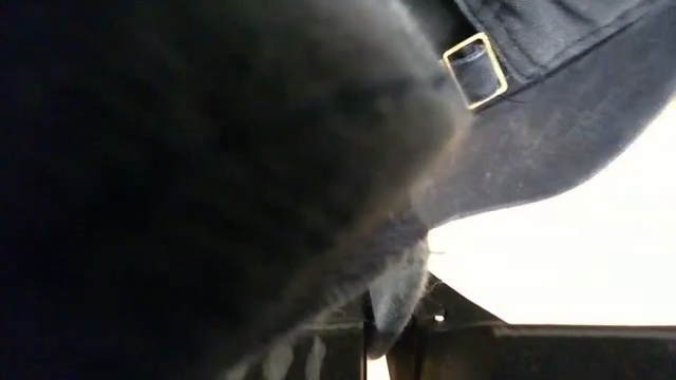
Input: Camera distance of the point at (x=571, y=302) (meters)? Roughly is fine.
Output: Approx. 0.36 meters.
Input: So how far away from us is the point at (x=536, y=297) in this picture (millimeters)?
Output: Approx. 355 millimeters.
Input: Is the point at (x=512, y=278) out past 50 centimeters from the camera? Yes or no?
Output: No.
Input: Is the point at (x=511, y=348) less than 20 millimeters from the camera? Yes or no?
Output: No.
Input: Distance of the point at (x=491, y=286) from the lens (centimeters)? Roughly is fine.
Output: Approx. 35 centimeters.
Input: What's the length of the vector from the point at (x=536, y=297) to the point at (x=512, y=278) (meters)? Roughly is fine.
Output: Approx. 0.04 meters.
